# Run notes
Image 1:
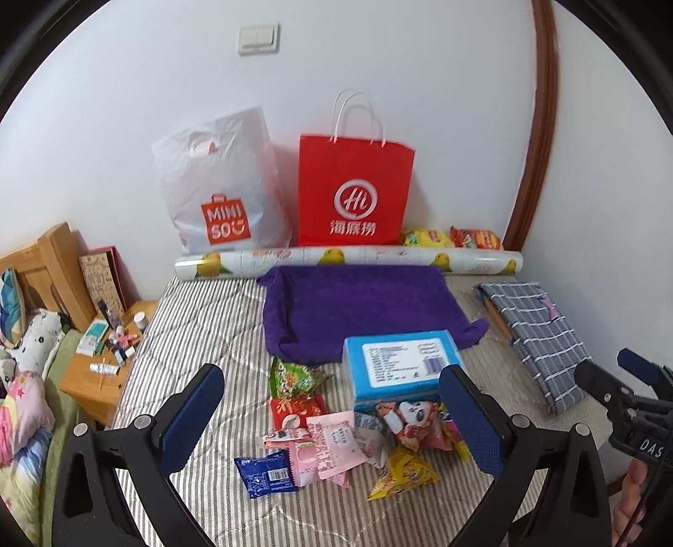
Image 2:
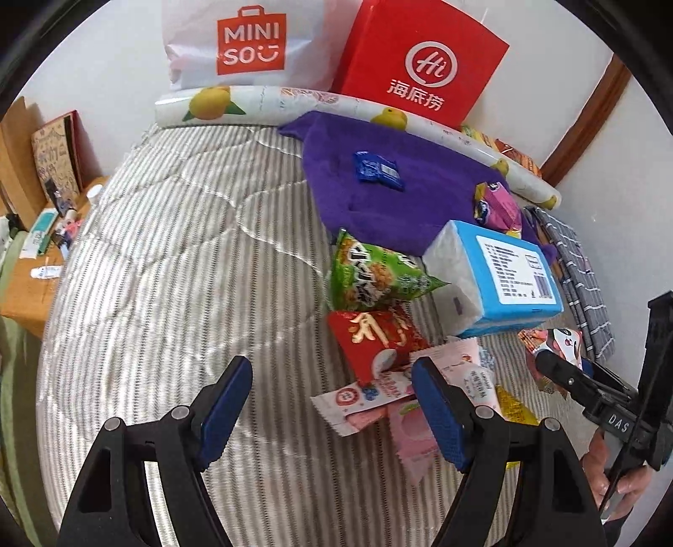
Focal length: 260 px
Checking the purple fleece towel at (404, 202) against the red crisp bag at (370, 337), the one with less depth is the red crisp bag.
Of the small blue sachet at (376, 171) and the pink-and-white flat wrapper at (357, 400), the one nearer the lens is the pink-and-white flat wrapper.
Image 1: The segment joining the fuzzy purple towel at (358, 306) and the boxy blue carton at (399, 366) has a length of 181 mm.
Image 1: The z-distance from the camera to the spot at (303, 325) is 421 mm.
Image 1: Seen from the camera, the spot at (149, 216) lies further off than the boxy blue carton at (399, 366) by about 237 mm.
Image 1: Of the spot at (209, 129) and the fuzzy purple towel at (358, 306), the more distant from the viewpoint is the fuzzy purple towel at (358, 306).
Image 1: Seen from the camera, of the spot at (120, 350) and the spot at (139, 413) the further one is the spot at (120, 350).
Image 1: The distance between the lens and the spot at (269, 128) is 472 mm.
